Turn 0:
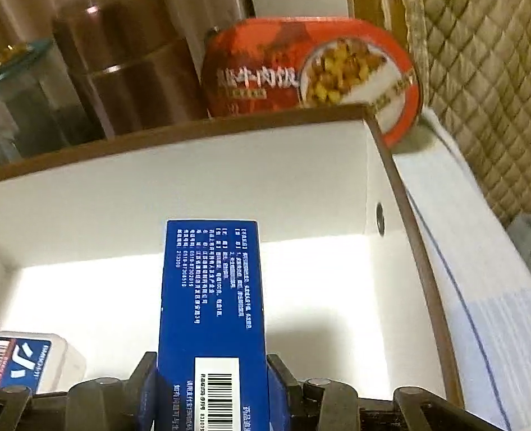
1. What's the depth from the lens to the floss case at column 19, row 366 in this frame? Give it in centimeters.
Estimated at 17.7 cm.
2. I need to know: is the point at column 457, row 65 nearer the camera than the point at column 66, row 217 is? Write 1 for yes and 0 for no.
0
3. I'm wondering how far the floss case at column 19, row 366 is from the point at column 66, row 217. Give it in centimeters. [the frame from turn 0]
approx 15.3 cm
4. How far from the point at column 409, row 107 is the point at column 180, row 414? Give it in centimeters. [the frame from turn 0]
Looks like 32.7 cm.
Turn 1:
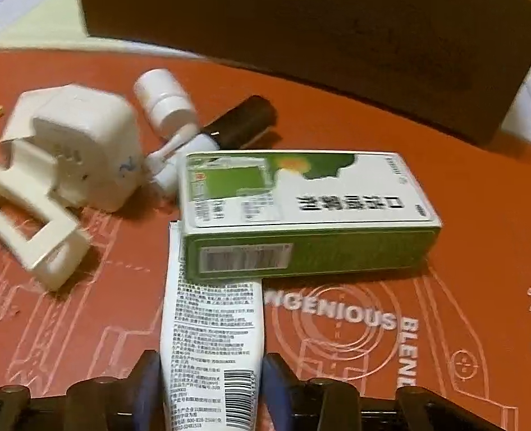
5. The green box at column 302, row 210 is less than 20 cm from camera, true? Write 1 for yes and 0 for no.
1
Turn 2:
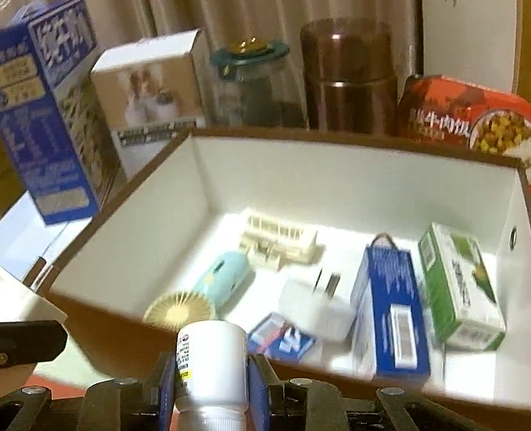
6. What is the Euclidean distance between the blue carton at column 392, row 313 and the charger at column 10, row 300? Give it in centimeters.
Roughly 23.5 cm.
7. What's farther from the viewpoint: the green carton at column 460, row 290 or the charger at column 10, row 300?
The green carton is further away.
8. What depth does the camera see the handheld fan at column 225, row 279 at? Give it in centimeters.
The handheld fan at column 225, row 279 sits about 37.9 cm away.
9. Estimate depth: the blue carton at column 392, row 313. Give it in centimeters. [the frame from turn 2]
Somewhere near 27.7 cm.
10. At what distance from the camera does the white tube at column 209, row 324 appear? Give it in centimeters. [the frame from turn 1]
Somewhere near 14.6 cm.
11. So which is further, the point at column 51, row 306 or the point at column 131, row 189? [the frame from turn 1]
Looks like the point at column 131, row 189.
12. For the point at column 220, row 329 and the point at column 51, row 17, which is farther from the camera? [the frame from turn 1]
The point at column 51, row 17, it's more distant.
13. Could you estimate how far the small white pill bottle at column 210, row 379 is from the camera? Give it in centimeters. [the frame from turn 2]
Depth: 12.1 cm.
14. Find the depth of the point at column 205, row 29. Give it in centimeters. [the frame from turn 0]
The depth is 126.0 cm.
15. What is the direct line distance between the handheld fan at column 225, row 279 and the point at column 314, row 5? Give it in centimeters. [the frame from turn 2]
Looks like 115.0 cm.
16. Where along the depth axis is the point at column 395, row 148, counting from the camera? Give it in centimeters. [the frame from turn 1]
I'd estimate 26.8 cm.
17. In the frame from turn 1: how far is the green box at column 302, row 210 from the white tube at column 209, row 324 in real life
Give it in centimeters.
It comes to 6.0 cm.
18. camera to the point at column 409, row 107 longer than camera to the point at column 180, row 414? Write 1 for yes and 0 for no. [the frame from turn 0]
1
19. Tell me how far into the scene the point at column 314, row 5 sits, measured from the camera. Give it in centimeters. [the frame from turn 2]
It's about 123.5 cm away.
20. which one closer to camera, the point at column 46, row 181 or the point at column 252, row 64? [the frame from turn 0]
The point at column 46, row 181 is closer to the camera.
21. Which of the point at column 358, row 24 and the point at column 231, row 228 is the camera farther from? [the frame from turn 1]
I'd go with the point at column 358, row 24.
